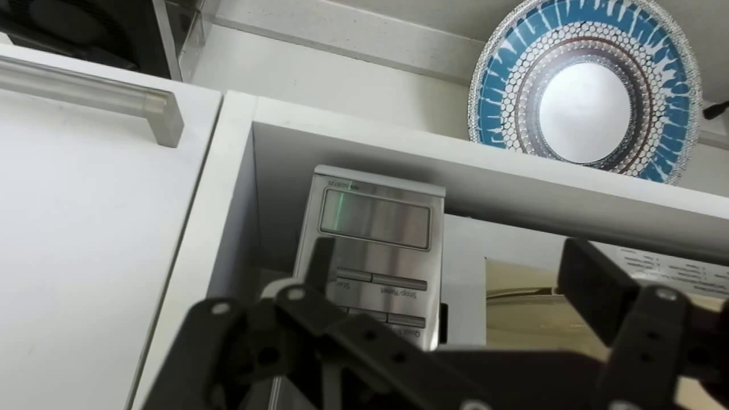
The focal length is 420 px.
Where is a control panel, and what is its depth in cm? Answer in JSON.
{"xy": [381, 259], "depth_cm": 24.9}
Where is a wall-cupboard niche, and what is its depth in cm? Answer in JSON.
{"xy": [296, 149], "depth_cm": 27.5}
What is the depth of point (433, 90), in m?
0.77
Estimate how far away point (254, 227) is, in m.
0.38
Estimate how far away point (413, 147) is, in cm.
26.8
